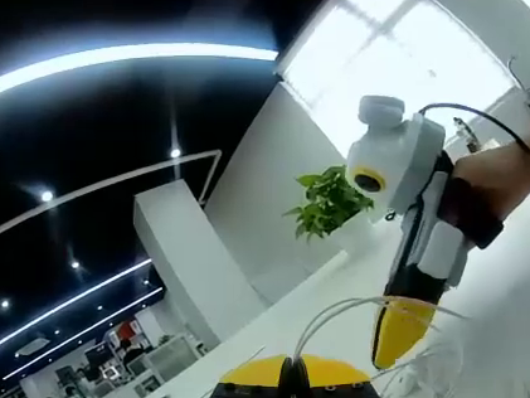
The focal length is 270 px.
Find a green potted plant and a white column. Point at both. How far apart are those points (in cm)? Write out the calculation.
Green potted plant: pixel (334, 202), depth ≈ 91.5 cm
White column: pixel (217, 300), depth ≈ 275.5 cm
Difference across the image ≈ 124.2 cm
Depth difference = 275.5 - 91.5 = 184.0 cm
Total distance = √(difference across the image² + depth difference²) = √(124.2² + 184.0²) = 222.0 cm
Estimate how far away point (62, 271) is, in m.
3.024
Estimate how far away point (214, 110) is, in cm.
277.1
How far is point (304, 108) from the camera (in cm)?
262.0
